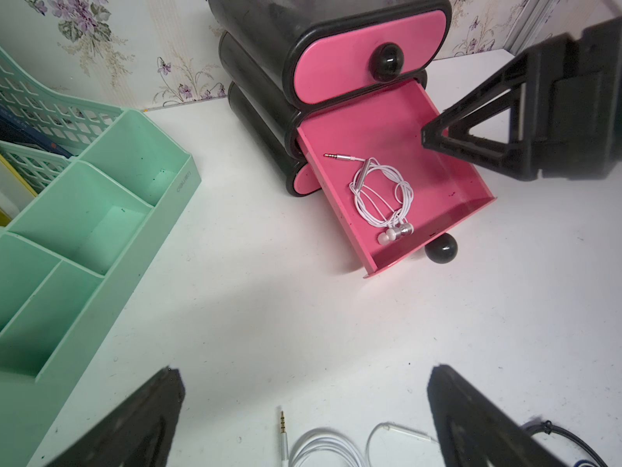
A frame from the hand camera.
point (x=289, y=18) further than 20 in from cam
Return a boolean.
false
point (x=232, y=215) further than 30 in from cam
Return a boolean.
false
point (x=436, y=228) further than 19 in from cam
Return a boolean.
false
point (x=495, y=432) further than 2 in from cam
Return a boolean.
true
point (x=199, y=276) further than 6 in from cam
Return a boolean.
true
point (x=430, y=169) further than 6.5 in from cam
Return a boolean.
true
